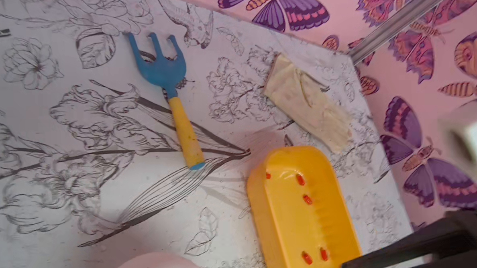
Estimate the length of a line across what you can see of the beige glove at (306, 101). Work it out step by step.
Real span ~ 24.7 cm
Edge pixels: (270, 71), (350, 138)
Apparent span = sqrt((350 - 270)**2 + (138 - 71)**2) = 104 px
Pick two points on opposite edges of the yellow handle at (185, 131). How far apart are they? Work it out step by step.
Real span ~ 10.3 cm
Edge pixels: (174, 97), (197, 168)
Apparent span = sqrt((197 - 174)**2 + (168 - 97)**2) = 75 px
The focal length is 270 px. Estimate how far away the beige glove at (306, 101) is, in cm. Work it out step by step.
Distance = focal length * real span / apparent span = 270 * 24.7 / 104 = 64.1 cm
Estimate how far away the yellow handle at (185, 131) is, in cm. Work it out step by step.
Distance = focal length * real span / apparent span = 270 * 10.3 / 75 = 37.1 cm
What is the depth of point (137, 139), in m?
0.362
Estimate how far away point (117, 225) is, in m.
0.315
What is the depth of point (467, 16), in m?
0.641
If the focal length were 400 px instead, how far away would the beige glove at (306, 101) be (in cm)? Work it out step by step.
Distance = focal length * real span / apparent span = 400 * 24.7 / 104 = 95.0 cm
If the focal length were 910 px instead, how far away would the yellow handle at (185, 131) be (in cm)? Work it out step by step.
Distance = focal length * real span / apparent span = 910 * 10.3 / 75 = 125.0 cm
